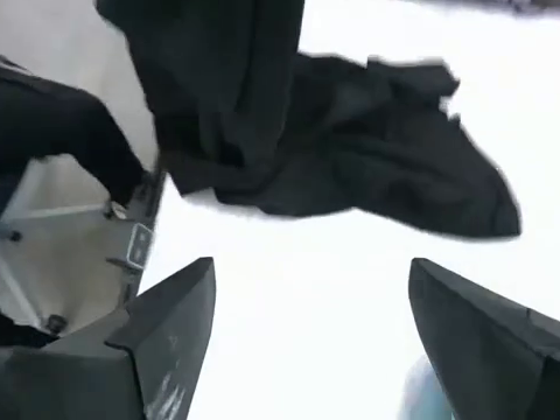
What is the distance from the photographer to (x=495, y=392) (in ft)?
0.23

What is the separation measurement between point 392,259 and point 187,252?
0.23 metres

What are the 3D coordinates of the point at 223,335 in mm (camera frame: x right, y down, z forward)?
(-61, 134, 401)

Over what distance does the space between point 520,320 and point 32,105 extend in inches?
35.51

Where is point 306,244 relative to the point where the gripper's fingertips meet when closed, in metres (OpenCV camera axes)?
(0.021, 0.021, 0.325)

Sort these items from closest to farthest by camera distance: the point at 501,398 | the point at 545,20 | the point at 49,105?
the point at 501,398
the point at 545,20
the point at 49,105

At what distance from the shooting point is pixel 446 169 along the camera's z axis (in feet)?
1.46

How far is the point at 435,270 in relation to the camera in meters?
0.10

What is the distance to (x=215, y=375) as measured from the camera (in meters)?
0.39

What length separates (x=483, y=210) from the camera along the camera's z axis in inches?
17.03

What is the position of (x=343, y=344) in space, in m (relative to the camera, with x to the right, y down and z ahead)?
(0.068, 0.144, 0.400)

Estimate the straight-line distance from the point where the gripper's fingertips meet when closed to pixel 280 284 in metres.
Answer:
0.32

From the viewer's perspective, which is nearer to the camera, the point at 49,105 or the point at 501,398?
the point at 501,398

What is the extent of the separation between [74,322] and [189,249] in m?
0.98

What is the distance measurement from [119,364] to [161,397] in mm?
19

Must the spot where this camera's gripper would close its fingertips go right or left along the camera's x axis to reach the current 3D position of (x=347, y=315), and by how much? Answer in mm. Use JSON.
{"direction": "right", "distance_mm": 63}

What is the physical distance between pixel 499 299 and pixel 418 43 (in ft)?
1.77

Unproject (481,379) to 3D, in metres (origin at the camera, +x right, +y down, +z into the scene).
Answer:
(0.039, 0.033, 0.073)

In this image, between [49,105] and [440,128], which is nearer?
[440,128]

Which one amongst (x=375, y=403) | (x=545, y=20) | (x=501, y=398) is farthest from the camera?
(x=545, y=20)

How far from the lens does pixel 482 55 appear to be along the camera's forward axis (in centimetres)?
52.3

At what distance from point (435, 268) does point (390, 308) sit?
342 millimetres

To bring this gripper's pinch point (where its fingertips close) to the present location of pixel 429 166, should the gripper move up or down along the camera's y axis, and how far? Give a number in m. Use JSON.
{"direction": "up", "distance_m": 0.070}

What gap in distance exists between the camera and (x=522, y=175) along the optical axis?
18.39 inches

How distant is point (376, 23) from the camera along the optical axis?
540 mm

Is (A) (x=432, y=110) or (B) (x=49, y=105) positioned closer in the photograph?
(A) (x=432, y=110)

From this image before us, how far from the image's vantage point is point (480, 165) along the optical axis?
45.6cm
